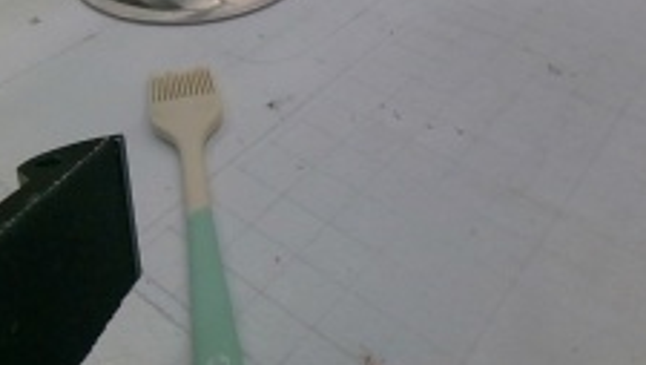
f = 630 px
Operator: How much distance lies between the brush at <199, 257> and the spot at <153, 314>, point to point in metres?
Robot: 0.025 m
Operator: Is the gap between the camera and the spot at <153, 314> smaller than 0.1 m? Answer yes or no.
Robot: No
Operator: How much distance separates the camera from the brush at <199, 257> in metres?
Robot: 0.232 m
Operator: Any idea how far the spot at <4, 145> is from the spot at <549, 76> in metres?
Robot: 0.259 m
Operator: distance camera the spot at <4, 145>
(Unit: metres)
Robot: 0.281 m
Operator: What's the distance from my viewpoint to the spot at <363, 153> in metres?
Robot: 0.274 m
